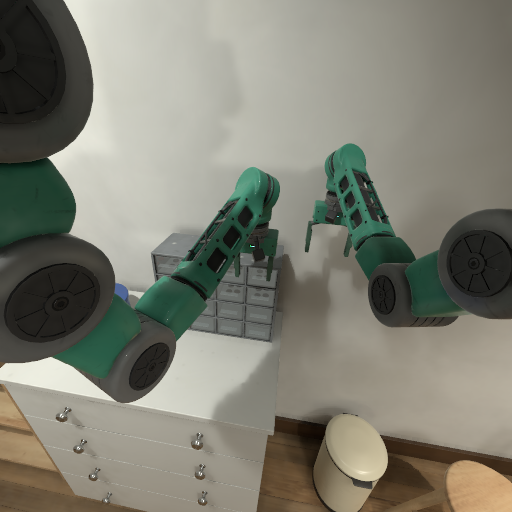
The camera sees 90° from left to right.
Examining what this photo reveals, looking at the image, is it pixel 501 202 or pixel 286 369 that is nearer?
pixel 501 202

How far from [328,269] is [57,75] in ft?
2.874

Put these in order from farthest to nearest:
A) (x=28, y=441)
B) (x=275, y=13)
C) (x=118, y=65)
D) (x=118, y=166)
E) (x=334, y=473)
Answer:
(x=28, y=441)
(x=334, y=473)
(x=118, y=166)
(x=118, y=65)
(x=275, y=13)

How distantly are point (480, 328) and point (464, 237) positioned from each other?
38.68 inches

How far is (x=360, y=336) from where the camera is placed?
41.26 inches

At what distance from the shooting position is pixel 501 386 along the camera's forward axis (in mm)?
1063

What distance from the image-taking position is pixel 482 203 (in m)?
0.750

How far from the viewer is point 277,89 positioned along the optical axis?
693mm

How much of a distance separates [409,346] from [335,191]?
2.572ft

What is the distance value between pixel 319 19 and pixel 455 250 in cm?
66.8

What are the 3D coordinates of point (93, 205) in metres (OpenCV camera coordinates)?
(-0.603, -0.187, 0.943)

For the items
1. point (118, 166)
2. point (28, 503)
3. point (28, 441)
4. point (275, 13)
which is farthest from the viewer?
point (28, 441)

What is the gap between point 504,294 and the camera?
0.218 metres

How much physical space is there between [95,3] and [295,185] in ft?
2.333

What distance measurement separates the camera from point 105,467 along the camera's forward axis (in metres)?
0.909

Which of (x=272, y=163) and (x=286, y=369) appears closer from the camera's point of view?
(x=272, y=163)

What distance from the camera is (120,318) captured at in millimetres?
275

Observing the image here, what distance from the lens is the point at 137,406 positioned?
66.6 centimetres

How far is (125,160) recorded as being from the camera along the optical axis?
2.775 feet

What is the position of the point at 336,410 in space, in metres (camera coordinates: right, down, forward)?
(0.410, 0.786, 1.292)

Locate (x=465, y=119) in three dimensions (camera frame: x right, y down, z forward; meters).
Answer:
(0.547, -0.357, 0.664)

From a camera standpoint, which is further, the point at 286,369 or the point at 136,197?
the point at 286,369

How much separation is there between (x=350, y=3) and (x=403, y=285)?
2.214 ft
